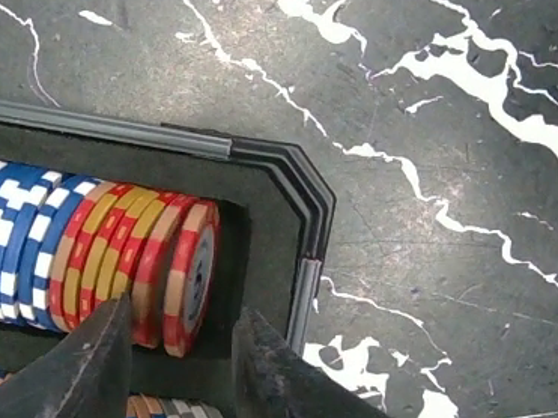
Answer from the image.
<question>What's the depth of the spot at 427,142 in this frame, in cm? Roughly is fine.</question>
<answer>That's 21 centimeters.</answer>
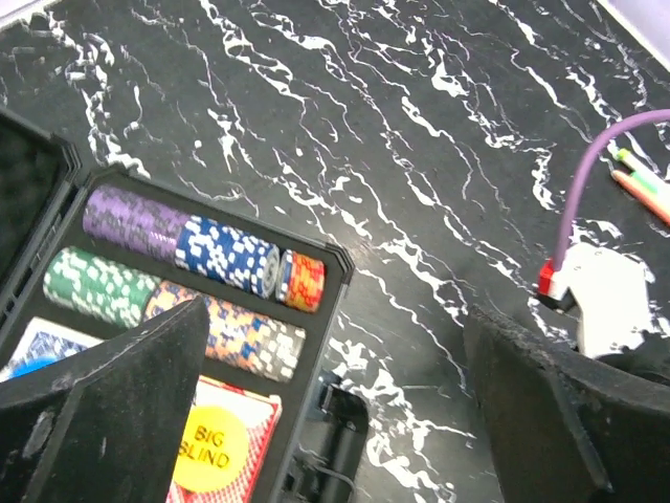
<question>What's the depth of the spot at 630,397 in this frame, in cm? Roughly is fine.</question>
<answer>That's 7 centimeters.</answer>
